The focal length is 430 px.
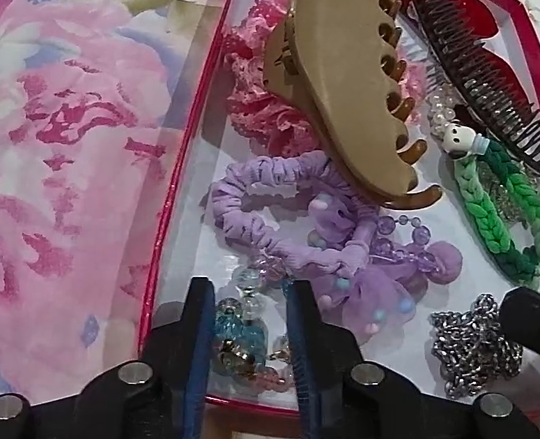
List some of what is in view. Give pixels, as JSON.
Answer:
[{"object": "red-rimmed white tray", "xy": [193, 156]}, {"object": "silver chain", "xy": [474, 343]}, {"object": "beaded bracelet", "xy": [244, 338]}]

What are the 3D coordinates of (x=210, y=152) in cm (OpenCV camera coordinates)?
(-2.2, -2.5, 16.0)

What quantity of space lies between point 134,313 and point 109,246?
24 millimetres

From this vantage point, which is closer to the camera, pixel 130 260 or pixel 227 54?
pixel 130 260

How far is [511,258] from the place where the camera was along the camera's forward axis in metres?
0.187

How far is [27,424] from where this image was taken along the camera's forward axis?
0.210 ft

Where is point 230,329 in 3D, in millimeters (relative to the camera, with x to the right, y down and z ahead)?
(-12, 35, 134)

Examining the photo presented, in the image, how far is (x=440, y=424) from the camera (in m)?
0.071

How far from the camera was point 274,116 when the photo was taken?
0.534 ft

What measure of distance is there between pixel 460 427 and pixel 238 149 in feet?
0.413

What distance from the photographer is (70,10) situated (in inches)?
6.24

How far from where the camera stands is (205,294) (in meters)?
0.106

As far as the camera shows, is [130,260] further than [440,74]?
No

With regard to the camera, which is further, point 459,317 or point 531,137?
point 531,137

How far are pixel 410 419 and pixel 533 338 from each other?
0.308 feet

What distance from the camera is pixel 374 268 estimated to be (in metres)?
0.146

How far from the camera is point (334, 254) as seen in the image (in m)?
0.144
